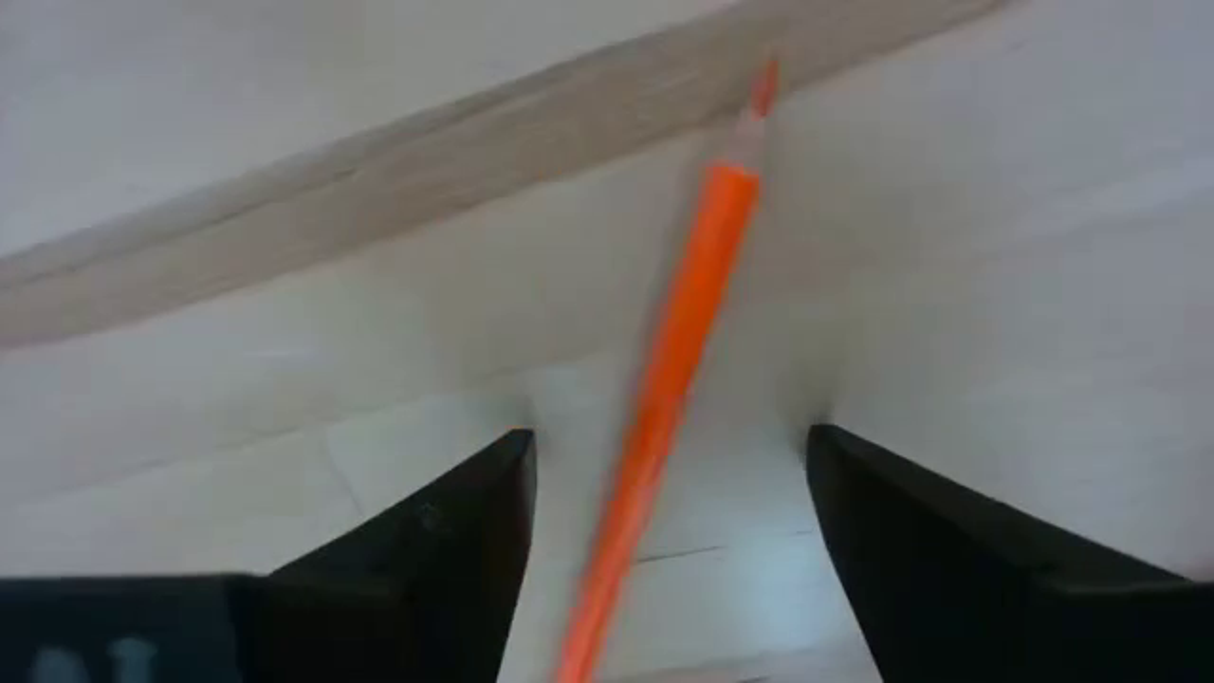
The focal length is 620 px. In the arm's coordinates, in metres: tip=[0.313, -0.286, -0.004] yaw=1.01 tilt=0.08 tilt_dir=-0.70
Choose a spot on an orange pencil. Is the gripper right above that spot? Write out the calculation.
Orange pencil: pixel (676, 361)
Going straight down, the gripper lands at: (669, 454)
Error right in the picture: about 0.000 m
Error up in the picture: about 0.019 m
Picture right, in the arm's axes = (cos(yaw), sin(yaw)) = (cos(1.01), sin(1.01)) = (0.532, 0.847)
Picture up, in the arm's axes = (-sin(yaw), cos(yaw)) = (-0.847, 0.532)
Move = error right * picture right + error up * picture up = 0.000 * (0.532, 0.847) + 0.019 * (-0.847, 0.532) = (-0.016, 0.010) m
New position = tip + move = (0.313, -0.286) + (-0.016, 0.010) = (0.297, -0.276) m
Length of the move = sqrt((-0.016)^2 + 0.010^2) = 0.019 m
Lined up (within 0.02 m)? 0.019 < 0.02, so yes
